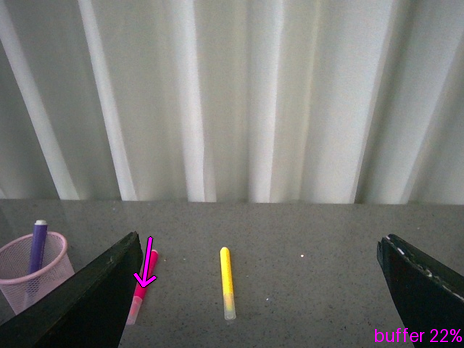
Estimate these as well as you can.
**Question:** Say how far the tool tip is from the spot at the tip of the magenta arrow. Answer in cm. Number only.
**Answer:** 38.9

